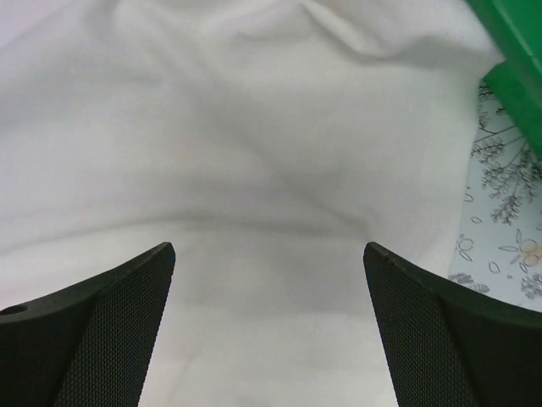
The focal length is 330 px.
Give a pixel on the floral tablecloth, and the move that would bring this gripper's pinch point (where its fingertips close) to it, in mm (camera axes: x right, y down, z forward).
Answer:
[500,246], offset (139, 4, 49)

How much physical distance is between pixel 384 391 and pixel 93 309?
21.7cm

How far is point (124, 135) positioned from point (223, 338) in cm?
14.3

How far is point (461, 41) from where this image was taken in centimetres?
16.7

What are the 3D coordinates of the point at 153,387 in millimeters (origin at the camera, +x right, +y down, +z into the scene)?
(-84, 128, 235)

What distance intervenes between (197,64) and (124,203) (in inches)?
3.62

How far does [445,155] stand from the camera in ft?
0.609

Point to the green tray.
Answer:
[512,59]

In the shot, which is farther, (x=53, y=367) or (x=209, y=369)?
(x=209, y=369)

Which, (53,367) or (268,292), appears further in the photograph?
(268,292)

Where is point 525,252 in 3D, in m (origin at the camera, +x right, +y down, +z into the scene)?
(0.154, 0.027, 0.199)

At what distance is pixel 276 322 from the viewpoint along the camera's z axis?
217mm

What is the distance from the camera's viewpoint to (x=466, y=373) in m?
0.071

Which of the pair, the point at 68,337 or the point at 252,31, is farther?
the point at 252,31

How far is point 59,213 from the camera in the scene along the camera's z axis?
0.203m

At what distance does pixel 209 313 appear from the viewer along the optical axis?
0.218 m

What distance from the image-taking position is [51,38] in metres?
0.177

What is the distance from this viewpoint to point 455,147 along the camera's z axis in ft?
0.605

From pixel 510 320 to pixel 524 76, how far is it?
0.341ft
